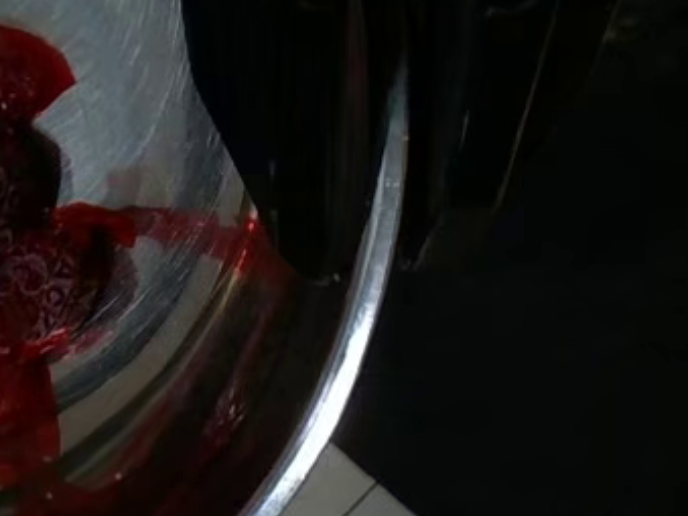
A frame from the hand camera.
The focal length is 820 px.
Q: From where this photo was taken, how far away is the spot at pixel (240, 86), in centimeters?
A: It's about 7.6 cm away.
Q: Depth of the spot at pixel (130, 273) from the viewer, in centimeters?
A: Looks like 14.1 cm.
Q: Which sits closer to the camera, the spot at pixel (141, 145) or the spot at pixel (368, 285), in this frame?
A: The spot at pixel (368, 285), by the look of it.
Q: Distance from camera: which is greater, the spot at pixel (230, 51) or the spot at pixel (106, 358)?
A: The farther one is the spot at pixel (106, 358).
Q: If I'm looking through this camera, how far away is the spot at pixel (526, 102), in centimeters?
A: Roughly 7.6 cm from the viewpoint.
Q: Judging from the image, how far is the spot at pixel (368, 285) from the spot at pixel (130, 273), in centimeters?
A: That's roughly 6.6 cm.
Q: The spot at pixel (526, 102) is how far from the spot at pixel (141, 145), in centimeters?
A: It's about 8.1 cm.
